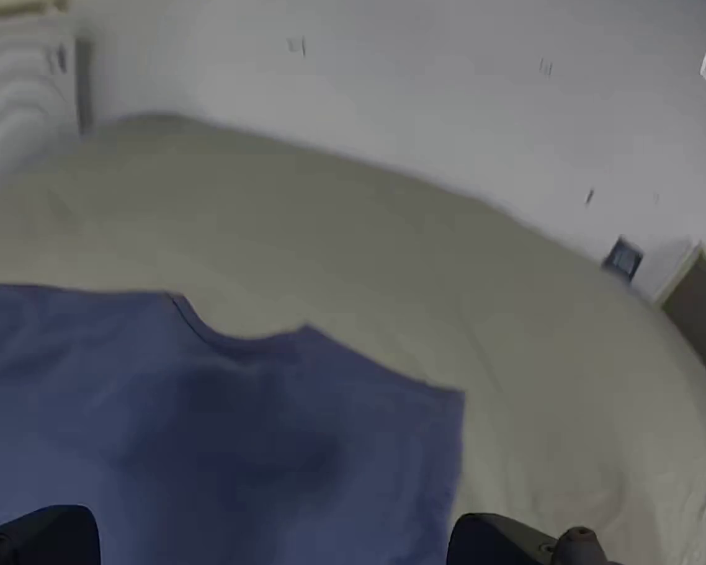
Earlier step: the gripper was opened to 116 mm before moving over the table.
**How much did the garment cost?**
Can't tell from the photo.

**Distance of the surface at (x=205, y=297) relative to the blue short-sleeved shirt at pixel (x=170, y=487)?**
about 18.9cm

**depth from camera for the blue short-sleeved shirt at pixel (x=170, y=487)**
about 18.0cm

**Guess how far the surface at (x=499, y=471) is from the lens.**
about 28.3cm

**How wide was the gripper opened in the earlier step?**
The gripper was opened to 116 mm.

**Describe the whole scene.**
A blue garment is spread out on a large beige surface with a rounded edge. A white wall with a few small dark marks is behind it, and dark gripper parts show at the bottom of the view.

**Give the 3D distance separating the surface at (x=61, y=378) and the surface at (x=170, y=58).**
about 95.2cm

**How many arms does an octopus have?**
Eight arms.

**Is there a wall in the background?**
Yes, there is.

